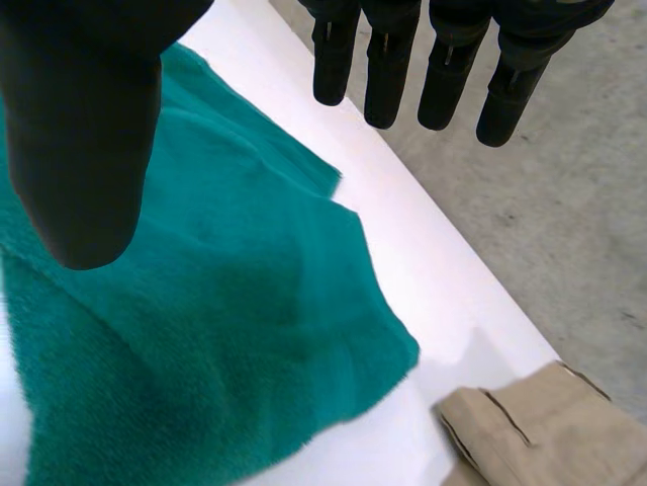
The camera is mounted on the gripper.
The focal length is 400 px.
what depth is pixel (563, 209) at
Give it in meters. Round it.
~0.57 meters.
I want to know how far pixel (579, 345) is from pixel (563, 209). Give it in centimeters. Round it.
~20 centimeters.
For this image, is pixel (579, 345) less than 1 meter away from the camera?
Yes.
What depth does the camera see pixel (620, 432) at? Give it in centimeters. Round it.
~32 centimeters.
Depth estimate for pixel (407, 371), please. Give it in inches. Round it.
~13 inches.
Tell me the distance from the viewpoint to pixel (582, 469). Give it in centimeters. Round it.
~28 centimeters.
